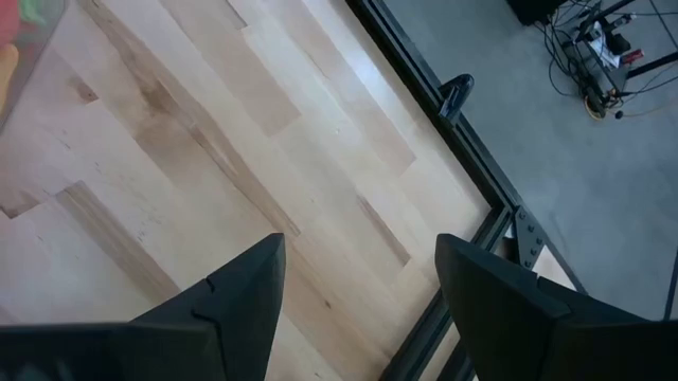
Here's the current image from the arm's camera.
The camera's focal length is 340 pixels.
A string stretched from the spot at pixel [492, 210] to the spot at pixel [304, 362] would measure 0.285 meters.
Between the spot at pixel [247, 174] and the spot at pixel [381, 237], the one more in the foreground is the spot at pixel [247, 174].
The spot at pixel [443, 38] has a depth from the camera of 1.892 meters.
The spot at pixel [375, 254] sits 0.335 meters from the camera.
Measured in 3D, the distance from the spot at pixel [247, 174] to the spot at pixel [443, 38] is 1.911 meters.
